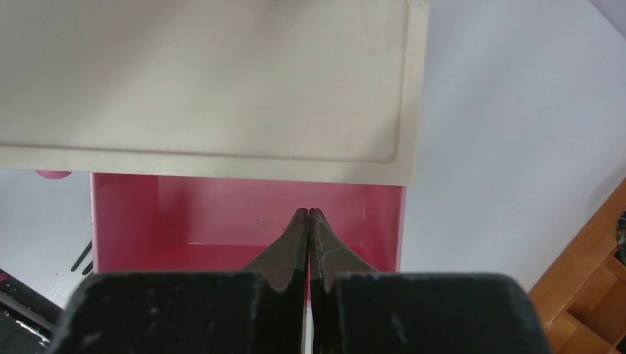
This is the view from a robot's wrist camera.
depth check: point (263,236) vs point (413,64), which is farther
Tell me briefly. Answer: Point (263,236).
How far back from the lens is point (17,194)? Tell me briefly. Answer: Somewhere near 36.7 centimetres.
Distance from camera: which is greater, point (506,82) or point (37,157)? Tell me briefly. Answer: Point (506,82) lies farther out.
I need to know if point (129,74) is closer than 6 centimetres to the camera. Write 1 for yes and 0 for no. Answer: 0
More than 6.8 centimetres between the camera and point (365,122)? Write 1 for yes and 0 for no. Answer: 1
